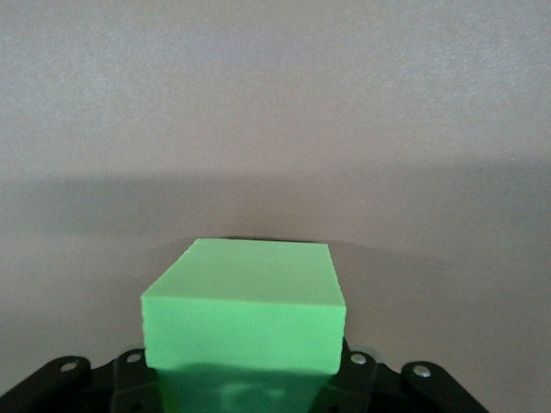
1. Between the green block at column 244, row 314 and the point at column 467, row 55, which is nearer the lens?
the green block at column 244, row 314
2. Tell me the distance from the viewpoint to the point at column 293, row 372.
10.2 centimetres
3. Find the distance between the point at column 129, row 223 and the camera.
16.7 centimetres
4. Where along the depth axis is the point at column 88, row 15, counting from the camera?
14.4 centimetres
5. Distance from the green block at column 244, row 314 to the point at column 119, row 72?
12.3 centimetres
6. Along the viewing direction, how far away is the point at column 404, row 132?
14.4 centimetres
7. Checking: how far is the point at column 419, row 259 from my camera right now?
15.7 centimetres
8. please estimate depth for the point at column 119, row 72
14.9 centimetres
